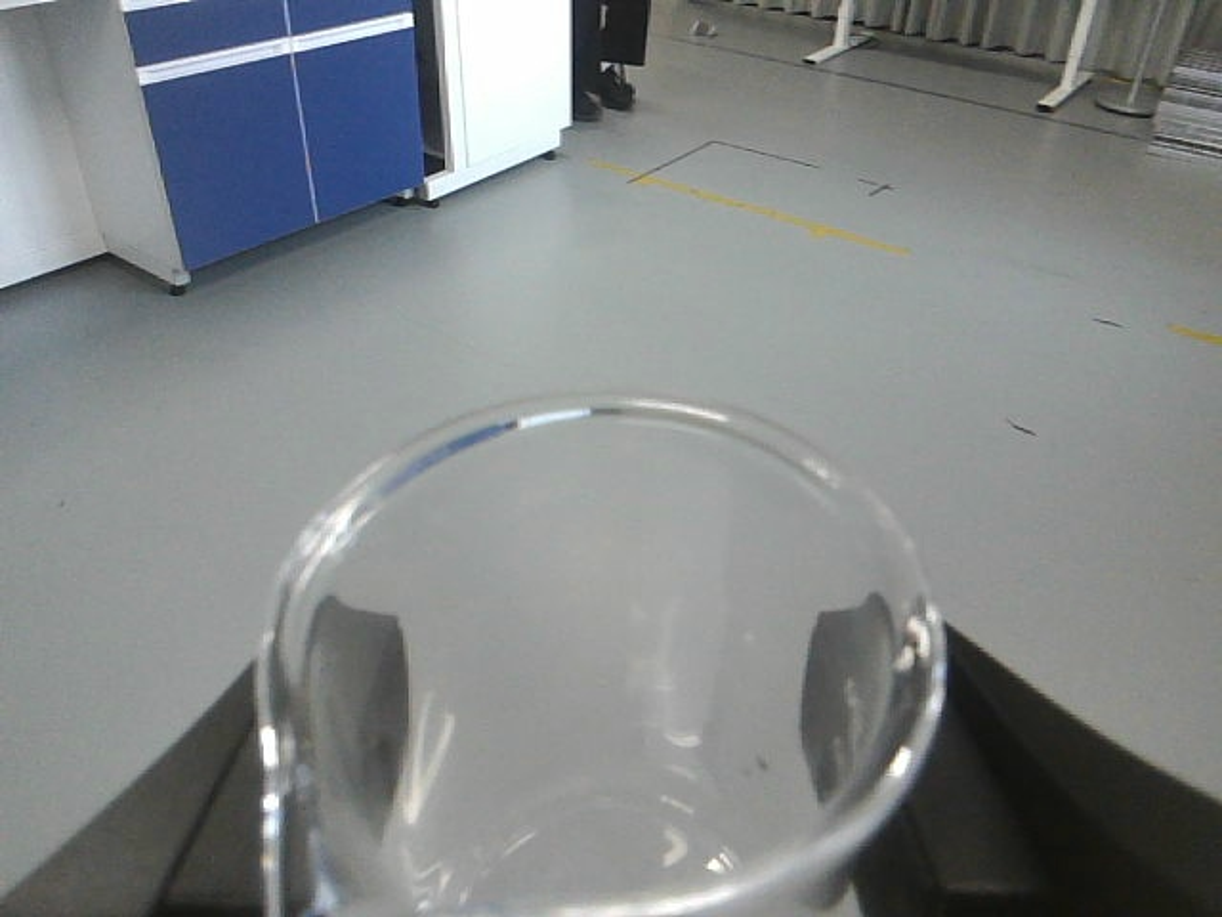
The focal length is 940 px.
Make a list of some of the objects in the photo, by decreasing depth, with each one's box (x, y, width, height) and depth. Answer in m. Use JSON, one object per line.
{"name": "white metal stand", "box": [1096, 0, 73, 117], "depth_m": 4.004}
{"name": "black shoe", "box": [596, 67, 40, 44], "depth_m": 3.708}
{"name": "black shoe", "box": [573, 92, 30, 30], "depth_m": 3.568}
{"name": "blue and white cabinet", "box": [53, 0, 371, 287], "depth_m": 2.185}

